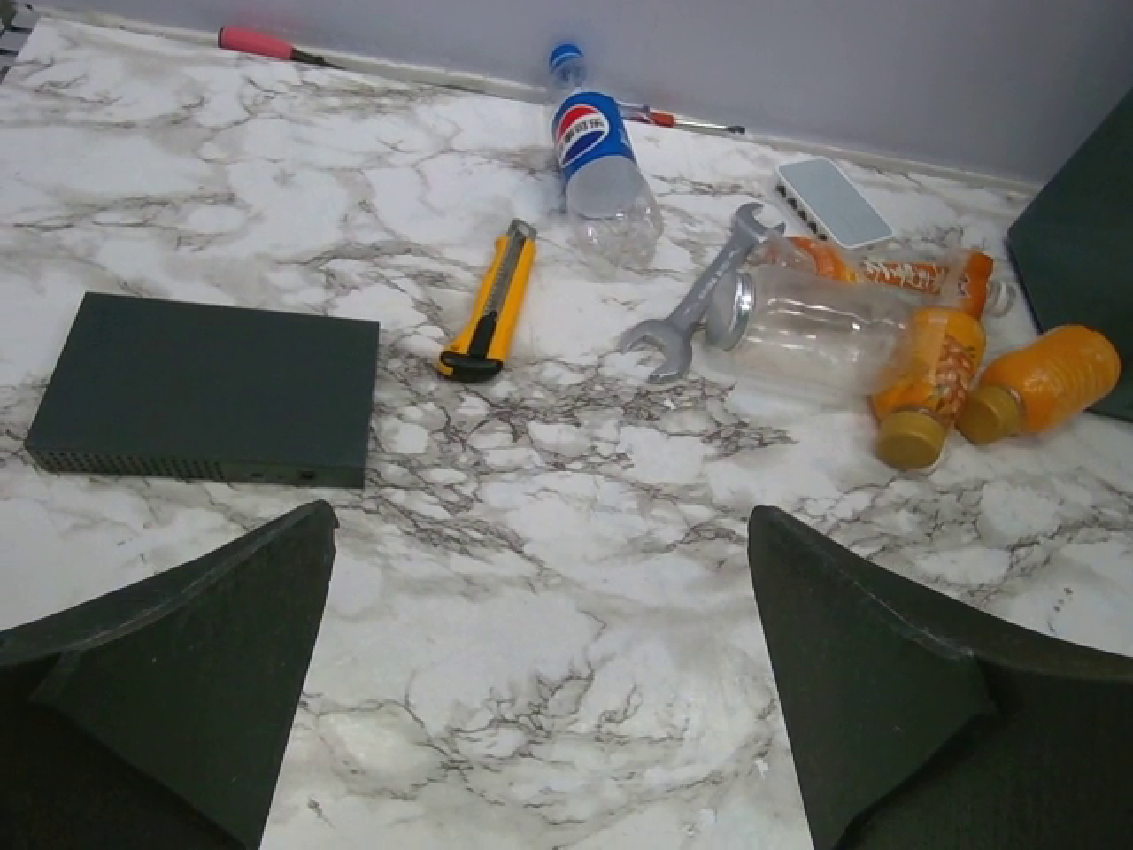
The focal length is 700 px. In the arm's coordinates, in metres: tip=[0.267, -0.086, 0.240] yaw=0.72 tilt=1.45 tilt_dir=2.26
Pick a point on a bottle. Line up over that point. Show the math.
Bottle: at (611, 204)
Going straight down, the gripper lands at: (451, 723)
Gap right in the image: about 0.079 m
Gap up in the image: about 0.351 m
Image right, in the arm's axes = (cos(yaw), sin(yaw)) = (cos(0.72), sin(0.72)) = (0.752, 0.659)
Image up, in the arm's axes = (-sin(yaw), cos(yaw)) = (-0.659, 0.752)
Move = gap right * image right + gap up * image up = 0.079 * (0.752, 0.659) + 0.351 * (-0.659, 0.752) = (-0.172, 0.316) m
Goal = tip + move = (0.267, -0.086) + (-0.172, 0.316) = (0.095, 0.230) m
Distance to move = sqrt((-0.172)^2 + 0.316^2) = 0.360 m
Lined up already (within 0.02 m)? 0.360 >= 0.02, so no
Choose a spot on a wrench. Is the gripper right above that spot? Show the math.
Wrench: at (670, 332)
Going straight down, the gripper lands at: (451, 723)
Gap right in the image: about 0.128 m
Gap up in the image: about 0.264 m
Image right, in the arm's axes = (cos(yaw), sin(yaw)) = (cos(0.72), sin(0.72)) = (0.752, 0.659)
Image up, in the arm's axes = (-sin(yaw), cos(yaw)) = (-0.659, 0.752)
Move = gap right * image right + gap up * image up = 0.128 * (0.752, 0.659) + 0.264 * (-0.659, 0.752) = (-0.078, 0.283) m
Goal = tip + move = (0.267, -0.086) + (-0.078, 0.283) = (0.189, 0.197) m
Distance to move = sqrt((-0.078)^2 + 0.283^2) = 0.294 m
Lined up (within 0.02 m)? 0.294 >= 0.02, so no
